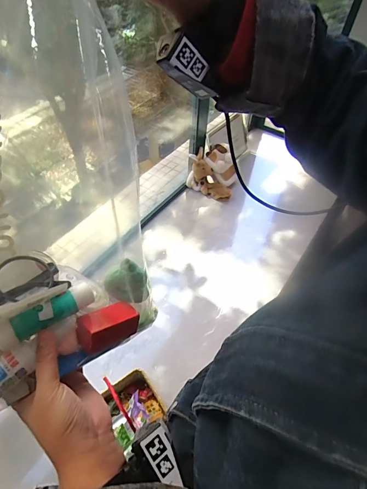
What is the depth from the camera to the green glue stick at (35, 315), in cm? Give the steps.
Edge pixels: (13, 331), (91, 289)
Actual size across the line of sight: about 8.3 cm
Size in the image = sqrt((91 - 13)^2 + (331 - 289)^2) = 89 px
Focal length: about 310 px
Distance = focal length * actual size / size in the image = 310 * 8.3 / 89 = 28.9 cm
